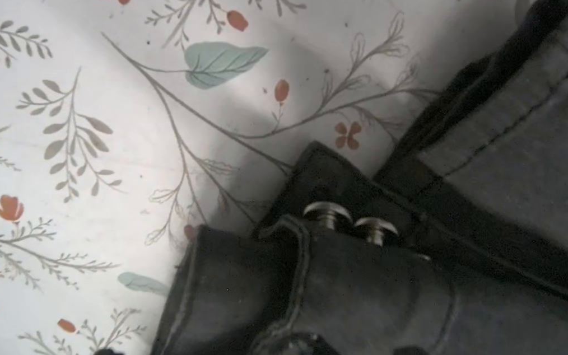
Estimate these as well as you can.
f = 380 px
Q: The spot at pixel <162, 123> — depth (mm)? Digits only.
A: 151
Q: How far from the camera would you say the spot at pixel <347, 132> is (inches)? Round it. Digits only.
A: 6
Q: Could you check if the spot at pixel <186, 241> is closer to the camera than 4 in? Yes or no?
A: no
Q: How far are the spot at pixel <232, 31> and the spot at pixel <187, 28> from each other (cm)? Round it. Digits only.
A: 2
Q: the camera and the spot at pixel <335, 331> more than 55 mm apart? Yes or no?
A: yes
